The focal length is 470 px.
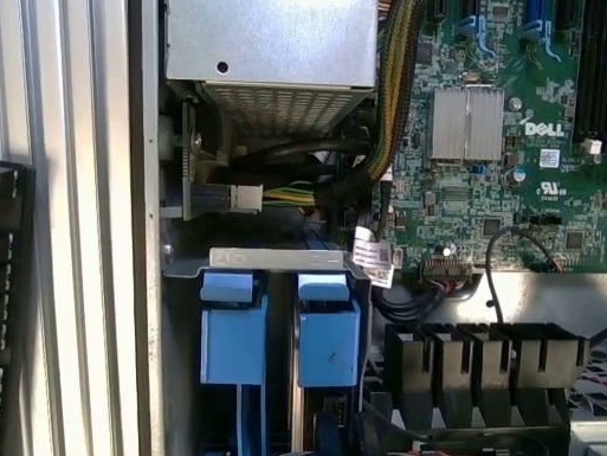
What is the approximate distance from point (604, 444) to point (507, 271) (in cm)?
11.0

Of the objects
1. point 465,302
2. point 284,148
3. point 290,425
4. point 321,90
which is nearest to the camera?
point 321,90

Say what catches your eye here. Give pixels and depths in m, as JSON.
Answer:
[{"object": "green motherboard", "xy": [497, 134], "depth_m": 0.281}]

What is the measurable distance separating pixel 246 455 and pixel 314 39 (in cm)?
16.0

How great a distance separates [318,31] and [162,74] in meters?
0.047

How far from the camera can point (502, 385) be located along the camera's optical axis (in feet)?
0.747

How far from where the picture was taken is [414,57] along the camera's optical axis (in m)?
0.206

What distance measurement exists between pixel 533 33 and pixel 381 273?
173 mm

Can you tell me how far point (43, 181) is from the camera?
0.297 meters

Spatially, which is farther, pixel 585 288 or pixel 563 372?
pixel 585 288

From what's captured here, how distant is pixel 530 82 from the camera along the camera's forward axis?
11.33 inches

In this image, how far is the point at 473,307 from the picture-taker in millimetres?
312

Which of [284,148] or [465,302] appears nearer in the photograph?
[284,148]

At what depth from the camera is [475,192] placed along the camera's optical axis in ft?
0.960

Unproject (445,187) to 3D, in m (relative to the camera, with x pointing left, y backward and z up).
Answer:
(-0.089, -0.290, 0.025)

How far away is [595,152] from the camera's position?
0.276 meters

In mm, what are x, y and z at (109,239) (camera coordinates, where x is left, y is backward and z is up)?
(127, -305, -8)

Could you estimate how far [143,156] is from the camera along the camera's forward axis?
0.133 metres
